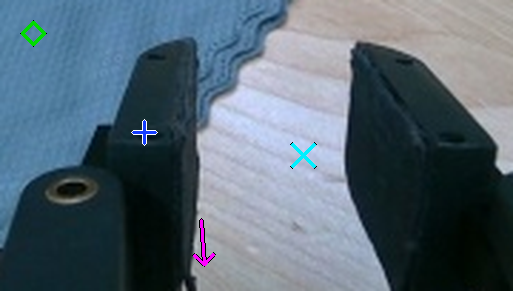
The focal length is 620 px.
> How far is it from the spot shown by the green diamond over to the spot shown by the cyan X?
9.0 cm
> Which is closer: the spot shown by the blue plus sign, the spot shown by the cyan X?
the spot shown by the blue plus sign
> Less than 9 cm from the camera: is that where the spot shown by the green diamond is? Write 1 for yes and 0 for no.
0
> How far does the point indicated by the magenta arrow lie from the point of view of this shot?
14.6 cm
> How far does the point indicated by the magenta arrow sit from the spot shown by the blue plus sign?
7.3 cm
